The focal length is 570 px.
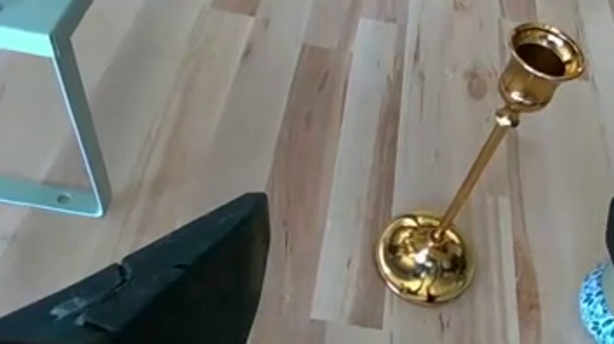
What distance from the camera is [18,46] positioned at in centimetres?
25.1

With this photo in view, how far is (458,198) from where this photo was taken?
0.31 m

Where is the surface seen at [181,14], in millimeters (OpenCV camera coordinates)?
(-102, -131, 479)

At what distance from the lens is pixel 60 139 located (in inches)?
15.74

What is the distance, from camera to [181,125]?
0.42 meters

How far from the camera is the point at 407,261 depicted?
14.18 inches

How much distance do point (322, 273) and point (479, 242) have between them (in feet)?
0.37

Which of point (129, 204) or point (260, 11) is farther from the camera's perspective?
point (260, 11)

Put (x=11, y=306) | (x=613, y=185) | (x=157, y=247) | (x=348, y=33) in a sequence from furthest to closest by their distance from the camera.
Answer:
(x=348, y=33)
(x=613, y=185)
(x=11, y=306)
(x=157, y=247)

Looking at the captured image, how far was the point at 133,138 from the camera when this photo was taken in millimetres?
407

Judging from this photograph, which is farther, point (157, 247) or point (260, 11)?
point (260, 11)

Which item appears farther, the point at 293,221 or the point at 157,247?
the point at 293,221

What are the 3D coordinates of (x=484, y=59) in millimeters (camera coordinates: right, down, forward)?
(161, -102, 491)

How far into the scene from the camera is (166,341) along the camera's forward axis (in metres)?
0.07

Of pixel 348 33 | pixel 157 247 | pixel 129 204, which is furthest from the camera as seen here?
pixel 348 33

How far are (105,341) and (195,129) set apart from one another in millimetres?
361

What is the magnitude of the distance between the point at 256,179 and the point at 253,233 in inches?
11.78

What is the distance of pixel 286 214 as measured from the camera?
0.38 meters

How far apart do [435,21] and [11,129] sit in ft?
1.16

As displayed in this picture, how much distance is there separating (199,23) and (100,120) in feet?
0.40

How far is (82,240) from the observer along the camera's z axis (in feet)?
1.19

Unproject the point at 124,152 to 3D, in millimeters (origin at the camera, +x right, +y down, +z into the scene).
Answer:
(-121, -14, 400)

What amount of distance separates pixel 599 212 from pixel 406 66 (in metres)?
0.20
